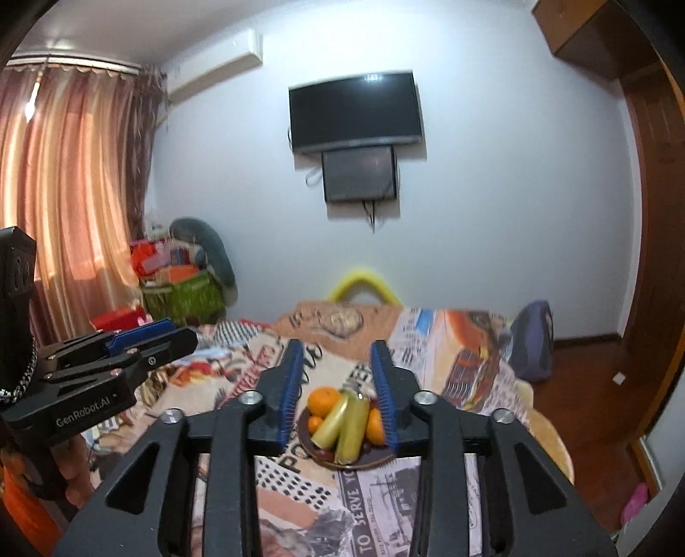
What's the distance to the surface at (445,259) from the camera position, in centimeters? 140.6
The surface at (516,150) — depth, in centimeters? 110.5
Depth estimate for the surface at (246,423), please. Use centimeters. 6.6
I want to know how far the surface at (370,156) is from the camera. Use centimeters. 127.4
